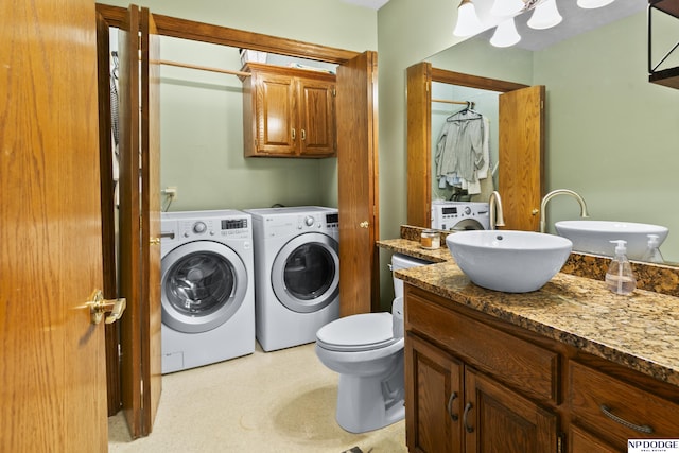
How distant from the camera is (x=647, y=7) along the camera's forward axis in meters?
1.21

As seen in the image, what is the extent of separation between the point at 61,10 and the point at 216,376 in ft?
7.23

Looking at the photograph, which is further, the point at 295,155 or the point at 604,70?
the point at 295,155

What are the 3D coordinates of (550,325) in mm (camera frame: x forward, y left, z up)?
(911, -519, -243)

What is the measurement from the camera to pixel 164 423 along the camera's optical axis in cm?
190

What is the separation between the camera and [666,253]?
1.21 m

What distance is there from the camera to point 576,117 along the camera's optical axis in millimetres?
1429

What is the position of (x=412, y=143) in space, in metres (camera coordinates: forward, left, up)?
(2.34, -0.46, 0.52)

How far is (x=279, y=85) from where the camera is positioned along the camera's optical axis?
120 inches

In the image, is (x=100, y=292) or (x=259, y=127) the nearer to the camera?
(x=100, y=292)

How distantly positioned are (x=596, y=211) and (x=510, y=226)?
1.24 ft

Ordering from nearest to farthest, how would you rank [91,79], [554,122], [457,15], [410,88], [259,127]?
[91,79] → [554,122] → [457,15] → [410,88] → [259,127]

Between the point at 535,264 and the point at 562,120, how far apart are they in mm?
729

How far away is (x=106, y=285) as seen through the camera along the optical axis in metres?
1.95

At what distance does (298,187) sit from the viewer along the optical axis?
3.65 metres

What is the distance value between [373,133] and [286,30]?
83 cm

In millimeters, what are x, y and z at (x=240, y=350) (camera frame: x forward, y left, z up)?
(2594, 696, -871)

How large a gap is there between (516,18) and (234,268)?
2119 mm

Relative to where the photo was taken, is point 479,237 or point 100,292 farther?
point 479,237

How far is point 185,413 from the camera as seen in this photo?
1986 millimetres

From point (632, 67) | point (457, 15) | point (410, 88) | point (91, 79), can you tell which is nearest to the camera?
point (91, 79)

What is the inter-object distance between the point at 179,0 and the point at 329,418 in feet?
7.76

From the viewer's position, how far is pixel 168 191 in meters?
3.03
